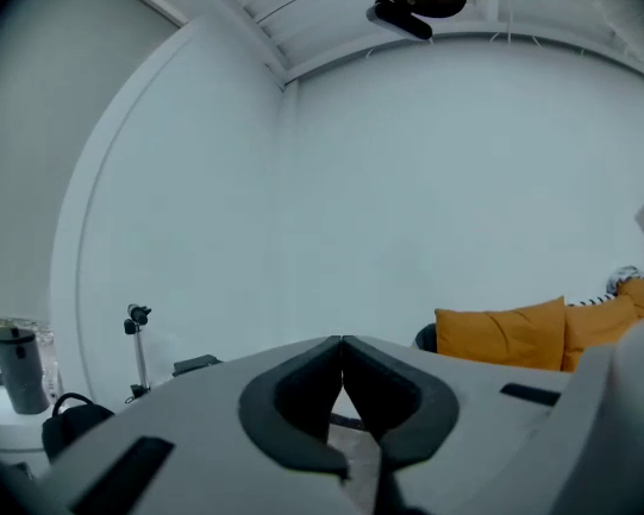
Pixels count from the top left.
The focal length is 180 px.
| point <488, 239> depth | 59.0 cm |
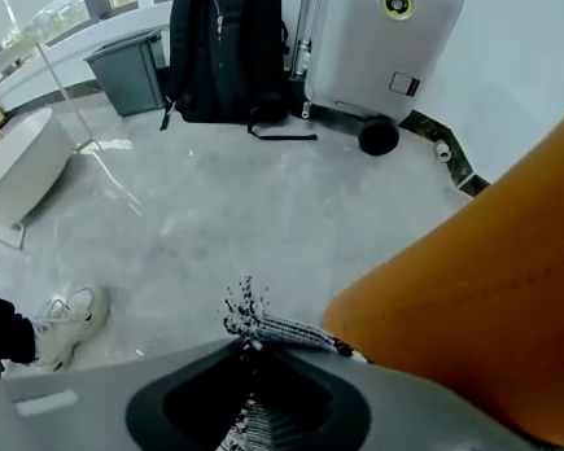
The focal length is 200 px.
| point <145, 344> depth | 27.9 cm |
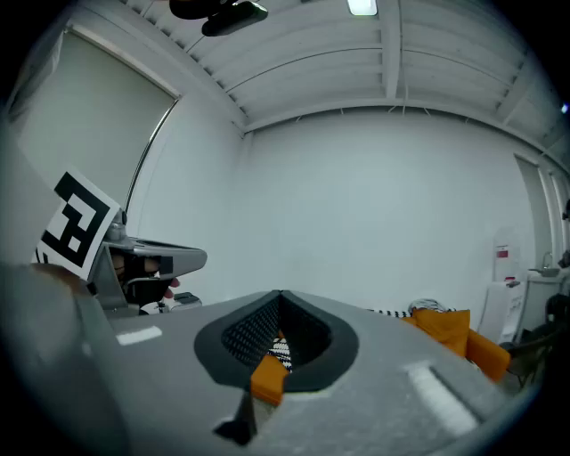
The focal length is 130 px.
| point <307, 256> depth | 113.0 cm |
